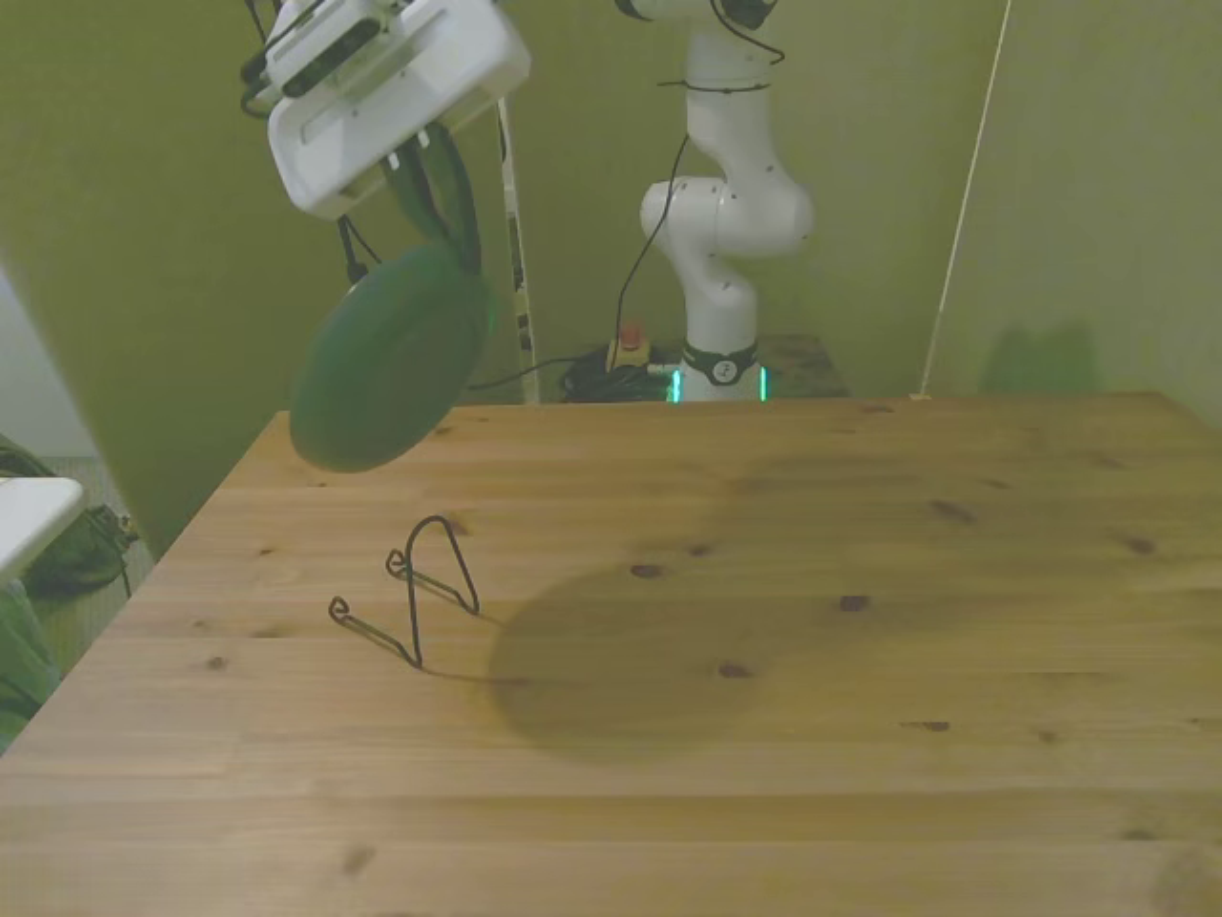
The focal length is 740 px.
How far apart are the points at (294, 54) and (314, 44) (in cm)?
1.5
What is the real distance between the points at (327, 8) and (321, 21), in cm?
0.9
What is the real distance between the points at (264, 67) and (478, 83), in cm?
15.4
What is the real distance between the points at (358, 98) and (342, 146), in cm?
3.3
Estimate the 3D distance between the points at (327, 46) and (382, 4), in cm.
4.7
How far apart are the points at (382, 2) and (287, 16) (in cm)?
6.6
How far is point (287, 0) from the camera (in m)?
0.497
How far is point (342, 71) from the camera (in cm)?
51.1
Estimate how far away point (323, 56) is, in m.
0.513
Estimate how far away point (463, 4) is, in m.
0.475
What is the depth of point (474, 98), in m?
0.510
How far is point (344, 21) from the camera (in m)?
0.492
